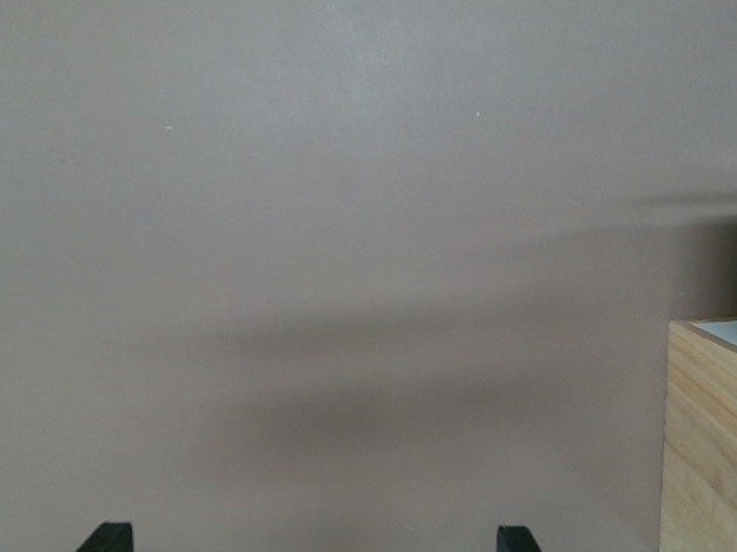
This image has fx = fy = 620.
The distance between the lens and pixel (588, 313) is 580 mm.
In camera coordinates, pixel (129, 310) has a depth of 576 mm.
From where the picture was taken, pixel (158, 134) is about 550 mm away.
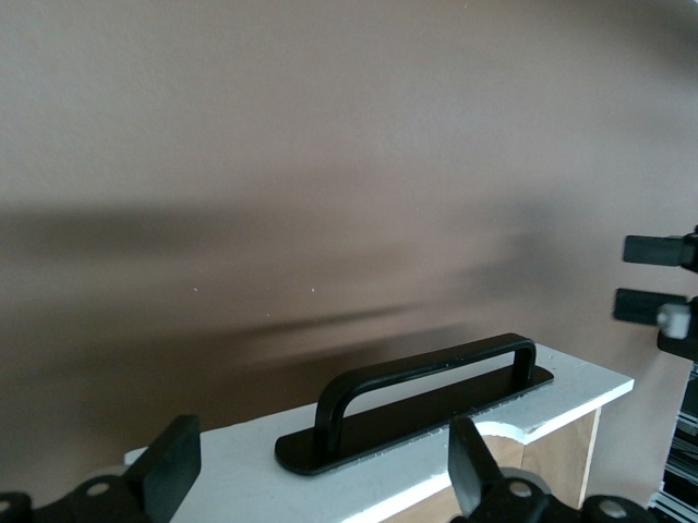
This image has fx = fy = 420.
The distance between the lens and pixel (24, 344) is 237 mm.
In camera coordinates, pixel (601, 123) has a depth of 564 mm.
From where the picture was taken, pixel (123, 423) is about 281 mm away.
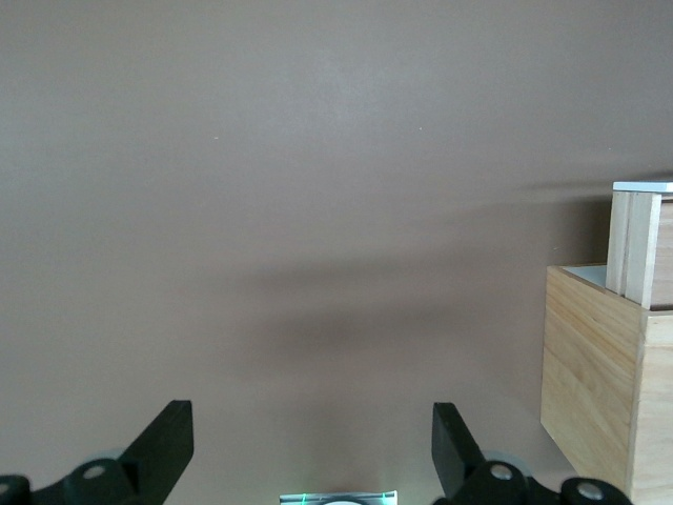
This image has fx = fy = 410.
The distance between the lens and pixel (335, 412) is 632 mm.
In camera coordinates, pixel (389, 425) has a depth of 636 mm.
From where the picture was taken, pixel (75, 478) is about 103 mm away.
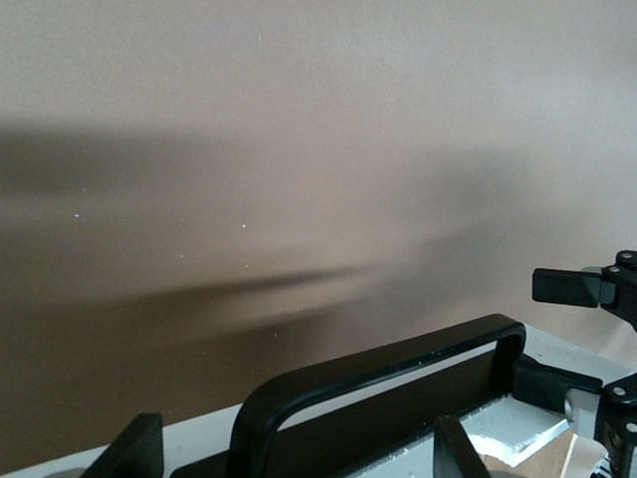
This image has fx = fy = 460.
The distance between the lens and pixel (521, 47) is 411 mm.
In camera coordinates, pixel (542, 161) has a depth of 497 mm.
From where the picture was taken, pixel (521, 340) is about 242 mm away.
